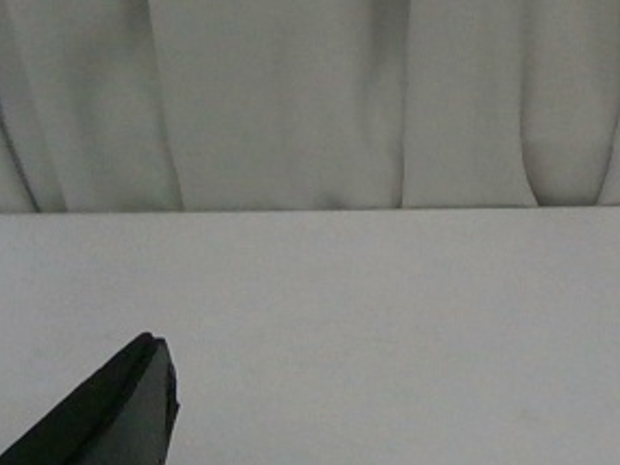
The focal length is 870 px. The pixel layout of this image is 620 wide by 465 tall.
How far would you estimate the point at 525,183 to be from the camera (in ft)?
1.767

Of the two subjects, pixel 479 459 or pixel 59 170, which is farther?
pixel 59 170

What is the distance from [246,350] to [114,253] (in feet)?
0.421

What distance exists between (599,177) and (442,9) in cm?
16.8

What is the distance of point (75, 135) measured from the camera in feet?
1.800

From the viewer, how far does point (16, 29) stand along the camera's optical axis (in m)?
0.490

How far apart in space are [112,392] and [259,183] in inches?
18.62

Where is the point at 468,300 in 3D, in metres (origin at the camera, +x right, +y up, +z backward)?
(0.091, -0.039, -0.496)

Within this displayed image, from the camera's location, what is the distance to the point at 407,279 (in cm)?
51.4

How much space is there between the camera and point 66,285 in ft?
1.757

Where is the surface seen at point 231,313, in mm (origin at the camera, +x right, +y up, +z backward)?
(-43, -45, -503)

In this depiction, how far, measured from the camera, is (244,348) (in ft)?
1.574

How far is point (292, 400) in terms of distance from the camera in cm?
44.7

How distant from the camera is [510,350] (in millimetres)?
461

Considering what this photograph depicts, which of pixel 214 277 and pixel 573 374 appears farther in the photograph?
pixel 214 277

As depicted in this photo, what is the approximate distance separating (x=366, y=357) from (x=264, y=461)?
8.1 cm

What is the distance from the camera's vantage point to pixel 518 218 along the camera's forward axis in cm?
55.4

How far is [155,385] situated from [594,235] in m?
0.475

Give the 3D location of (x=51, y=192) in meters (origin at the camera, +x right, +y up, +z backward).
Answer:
(-0.168, 0.028, -0.591)

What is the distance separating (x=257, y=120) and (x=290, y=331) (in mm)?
127

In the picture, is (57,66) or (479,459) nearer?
(479,459)
